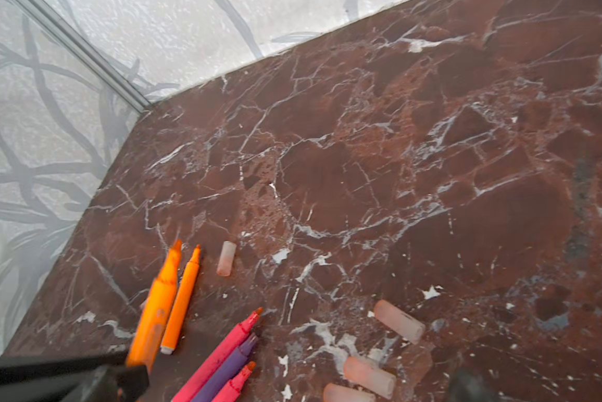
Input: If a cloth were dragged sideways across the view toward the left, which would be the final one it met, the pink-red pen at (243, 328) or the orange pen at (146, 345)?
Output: the orange pen
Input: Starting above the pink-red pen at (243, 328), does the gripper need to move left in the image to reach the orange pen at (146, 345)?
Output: yes
